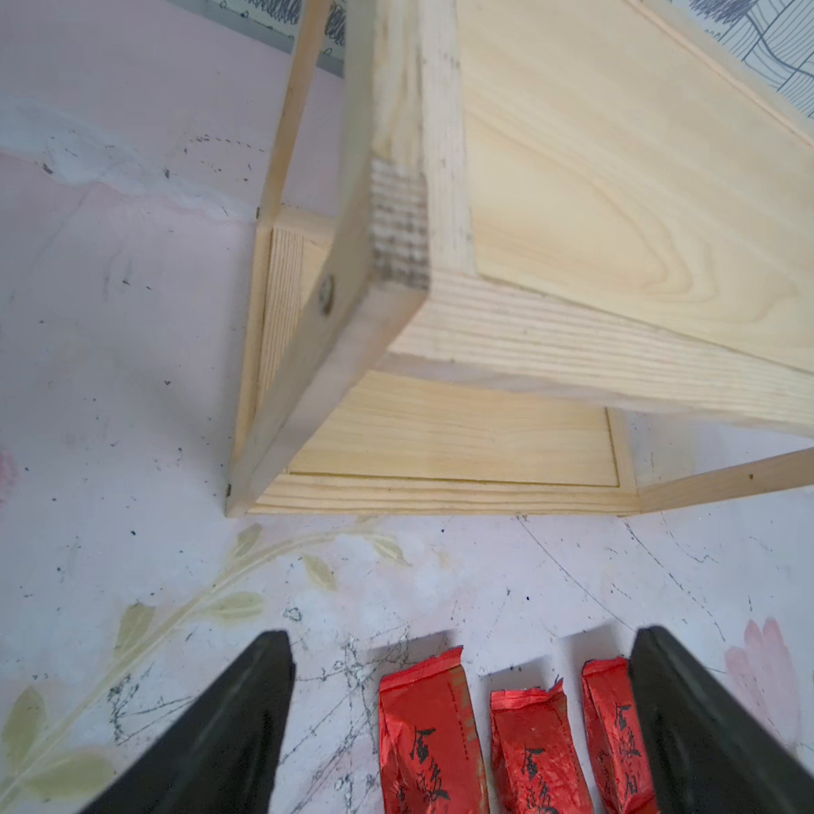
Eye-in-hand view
Moving straight along its axis, the tool tip reaches the level of the red tea bag @ x=432, y=764 after 3 in.
The alignment correction needed for the red foil sachet @ x=617, y=753 in the gripper's frame is 4 in to the right and 9 in down.
Moving straight along its axis, the tool tip reaches the level of the red foil sachet @ x=617, y=753 after 4 in.
